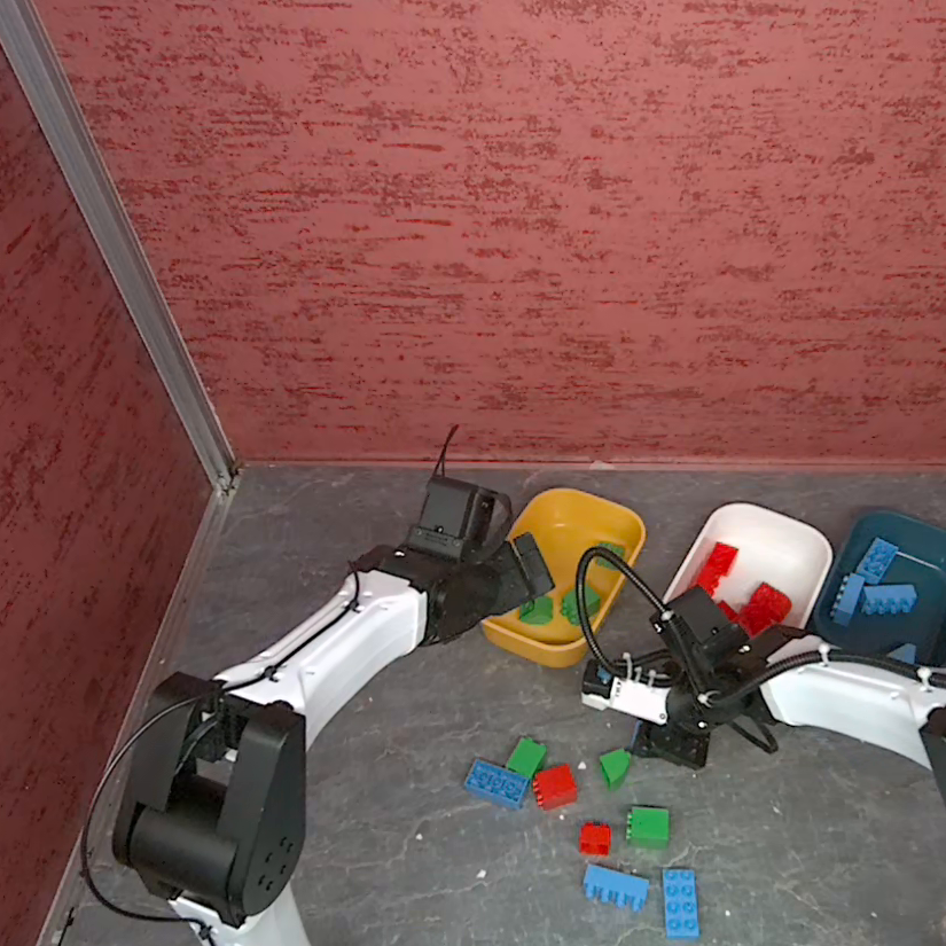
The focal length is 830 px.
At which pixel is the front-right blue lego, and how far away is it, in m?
(878, 599), 1.051 m
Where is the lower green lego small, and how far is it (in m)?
(615, 767), 0.916 m
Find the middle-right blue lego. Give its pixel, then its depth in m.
(881, 556), 1.111 m
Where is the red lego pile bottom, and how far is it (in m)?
(556, 788), 0.918 m
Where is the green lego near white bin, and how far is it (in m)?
(573, 602), 0.826 m
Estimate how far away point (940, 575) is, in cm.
110.2
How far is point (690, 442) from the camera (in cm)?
123.6
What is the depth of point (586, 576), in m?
0.826
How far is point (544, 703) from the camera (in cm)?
99.6
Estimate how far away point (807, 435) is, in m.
1.221
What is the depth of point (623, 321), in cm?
106.0
